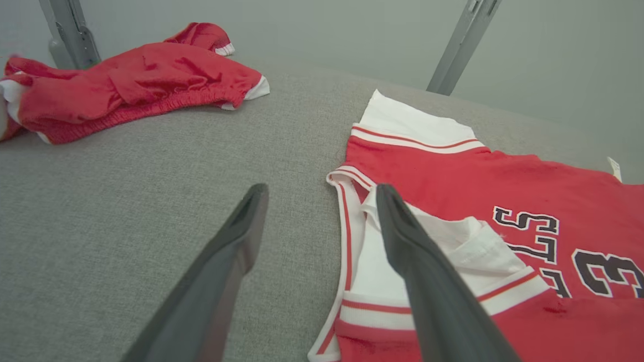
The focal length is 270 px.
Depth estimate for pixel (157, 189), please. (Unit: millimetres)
210 millimetres
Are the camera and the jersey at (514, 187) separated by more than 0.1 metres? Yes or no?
yes
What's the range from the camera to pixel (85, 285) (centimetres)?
15.9 centimetres
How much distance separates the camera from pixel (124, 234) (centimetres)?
18.3 centimetres
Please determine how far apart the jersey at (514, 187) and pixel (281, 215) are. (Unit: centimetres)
24.6 centimetres
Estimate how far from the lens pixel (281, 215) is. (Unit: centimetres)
21.5 centimetres
